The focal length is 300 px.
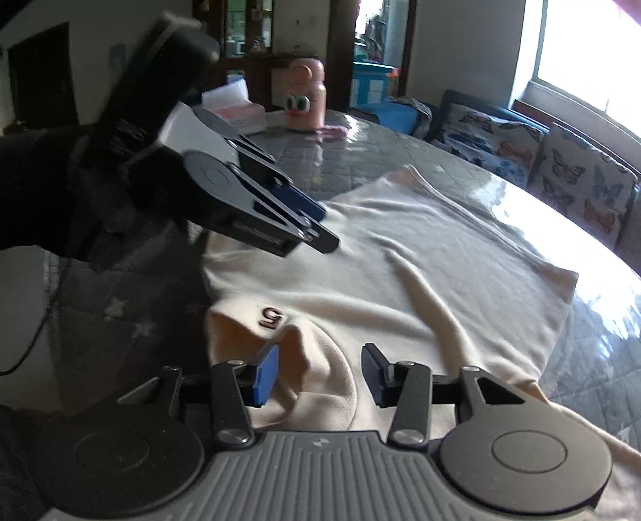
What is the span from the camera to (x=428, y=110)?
1531 millimetres

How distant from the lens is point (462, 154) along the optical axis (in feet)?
4.57

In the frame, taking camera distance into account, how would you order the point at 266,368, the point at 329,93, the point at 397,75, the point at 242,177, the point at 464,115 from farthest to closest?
1. the point at 397,75
2. the point at 329,93
3. the point at 464,115
4. the point at 242,177
5. the point at 266,368

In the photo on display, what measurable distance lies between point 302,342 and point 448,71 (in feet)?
7.27

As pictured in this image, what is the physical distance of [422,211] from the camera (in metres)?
0.35

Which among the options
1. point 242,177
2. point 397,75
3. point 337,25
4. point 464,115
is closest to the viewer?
point 242,177

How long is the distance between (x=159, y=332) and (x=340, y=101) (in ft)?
9.75

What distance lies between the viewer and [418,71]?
1.71 meters

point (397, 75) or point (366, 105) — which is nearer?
point (366, 105)

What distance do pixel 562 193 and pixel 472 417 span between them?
1765mm

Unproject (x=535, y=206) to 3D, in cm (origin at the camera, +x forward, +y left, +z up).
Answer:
(41.9, -37.9, 12.6)

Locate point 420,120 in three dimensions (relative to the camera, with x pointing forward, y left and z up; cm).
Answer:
(151.6, -58.3, 93.1)

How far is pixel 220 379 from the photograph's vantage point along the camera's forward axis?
82 mm

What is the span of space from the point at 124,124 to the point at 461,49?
222.2 centimetres

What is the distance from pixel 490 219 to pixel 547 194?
1386 millimetres

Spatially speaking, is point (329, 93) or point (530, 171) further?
point (329, 93)

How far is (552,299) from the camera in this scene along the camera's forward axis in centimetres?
25.4

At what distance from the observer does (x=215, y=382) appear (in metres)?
0.08

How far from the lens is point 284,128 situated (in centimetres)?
56.7

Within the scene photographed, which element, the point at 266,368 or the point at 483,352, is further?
the point at 483,352

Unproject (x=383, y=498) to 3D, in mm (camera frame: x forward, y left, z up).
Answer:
(39, -10, -37)

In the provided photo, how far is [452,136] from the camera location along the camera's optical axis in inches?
58.15

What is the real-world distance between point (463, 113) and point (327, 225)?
1.73 m
